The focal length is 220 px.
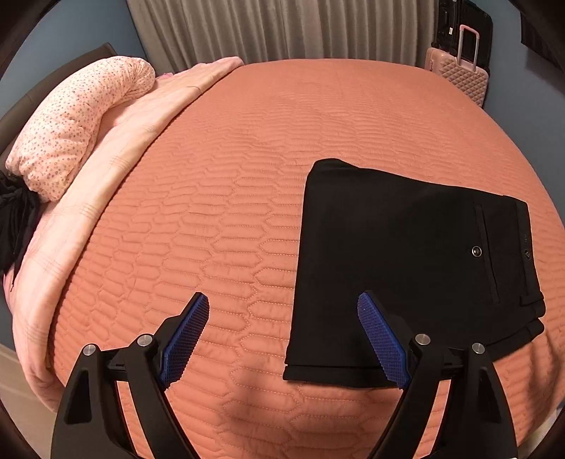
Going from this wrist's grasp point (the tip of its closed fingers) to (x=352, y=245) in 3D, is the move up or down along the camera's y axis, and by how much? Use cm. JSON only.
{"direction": "up", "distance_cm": 2.7}

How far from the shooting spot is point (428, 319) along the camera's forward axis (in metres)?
0.18

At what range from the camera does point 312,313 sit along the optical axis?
0.20 metres

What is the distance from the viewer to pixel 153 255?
27.6cm

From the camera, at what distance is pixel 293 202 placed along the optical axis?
295 millimetres

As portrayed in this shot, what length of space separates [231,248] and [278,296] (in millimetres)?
85

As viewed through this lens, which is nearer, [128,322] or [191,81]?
[128,322]

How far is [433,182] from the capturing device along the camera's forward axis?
0.945 feet

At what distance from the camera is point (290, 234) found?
0.27 metres

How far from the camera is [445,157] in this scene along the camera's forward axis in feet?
1.05

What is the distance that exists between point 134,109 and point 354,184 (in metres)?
0.90

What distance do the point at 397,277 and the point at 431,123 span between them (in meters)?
0.45

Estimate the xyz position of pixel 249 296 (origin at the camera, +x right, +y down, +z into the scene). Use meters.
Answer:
(-0.034, 0.063, 0.228)

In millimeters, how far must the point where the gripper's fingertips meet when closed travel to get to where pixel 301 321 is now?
85

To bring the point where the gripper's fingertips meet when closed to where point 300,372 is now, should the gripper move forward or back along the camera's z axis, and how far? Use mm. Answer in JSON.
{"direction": "forward", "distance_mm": 41}

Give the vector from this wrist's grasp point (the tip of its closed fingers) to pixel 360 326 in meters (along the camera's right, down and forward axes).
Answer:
(0.075, 0.050, 0.057)

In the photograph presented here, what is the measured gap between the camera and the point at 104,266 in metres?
0.28

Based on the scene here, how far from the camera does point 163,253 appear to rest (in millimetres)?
275

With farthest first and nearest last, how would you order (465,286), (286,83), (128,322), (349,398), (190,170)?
(286,83), (190,170), (128,322), (465,286), (349,398)

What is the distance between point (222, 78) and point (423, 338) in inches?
43.53

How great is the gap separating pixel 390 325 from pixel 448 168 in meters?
0.38

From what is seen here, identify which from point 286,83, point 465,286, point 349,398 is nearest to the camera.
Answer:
point 349,398

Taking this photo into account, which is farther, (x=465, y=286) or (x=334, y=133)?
(x=334, y=133)

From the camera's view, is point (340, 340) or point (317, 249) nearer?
point (340, 340)

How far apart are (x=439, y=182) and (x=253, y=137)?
14.23 inches

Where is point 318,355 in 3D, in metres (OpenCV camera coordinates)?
(0.033, 0.108, 0.180)

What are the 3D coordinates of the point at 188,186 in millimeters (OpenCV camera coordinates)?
(-162, -89, 350)
